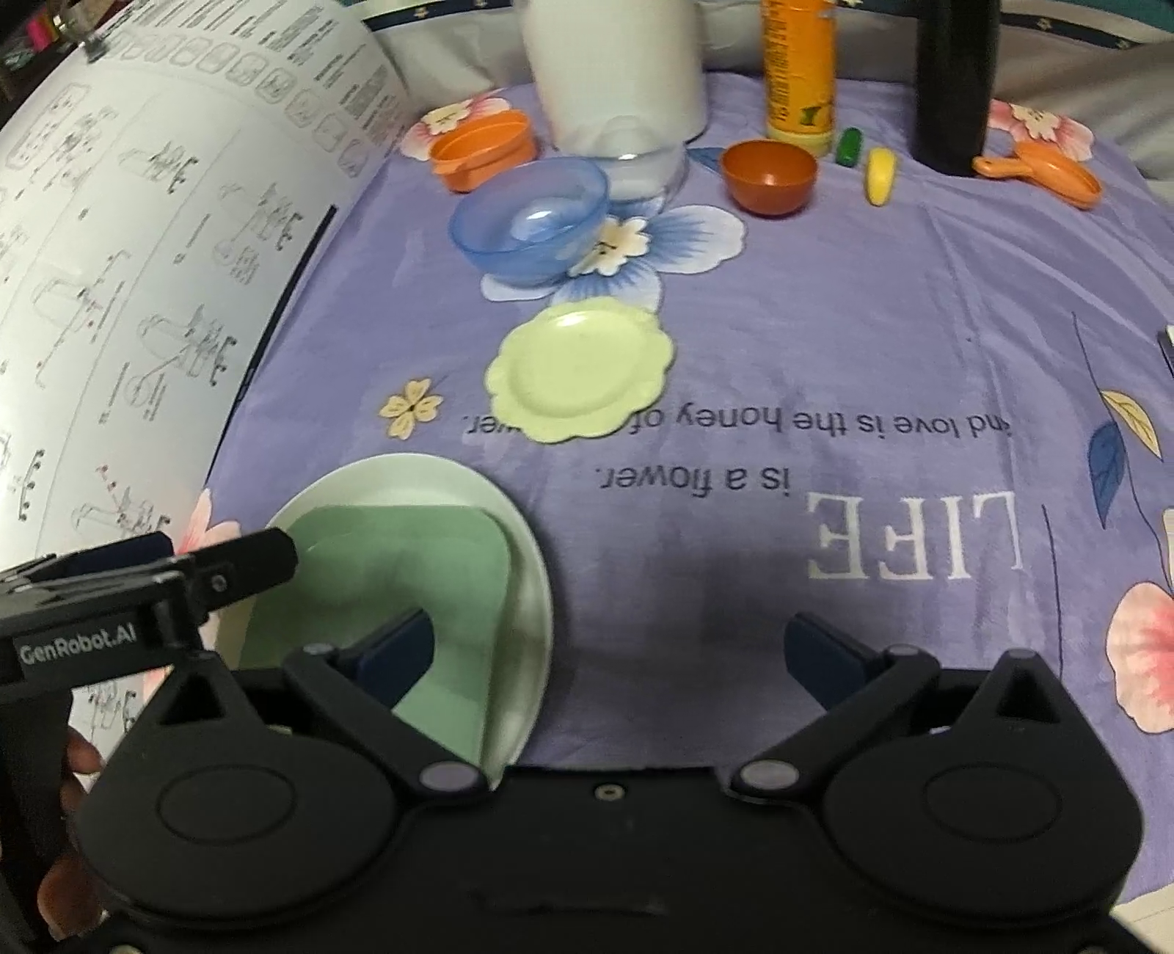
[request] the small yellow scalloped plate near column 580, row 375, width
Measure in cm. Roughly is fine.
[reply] Around 10 cm
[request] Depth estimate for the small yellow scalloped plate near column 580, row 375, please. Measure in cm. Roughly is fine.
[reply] Around 27 cm
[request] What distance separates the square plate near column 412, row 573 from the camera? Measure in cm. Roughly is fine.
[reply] Around 23 cm
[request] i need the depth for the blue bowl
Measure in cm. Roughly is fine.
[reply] Around 37 cm
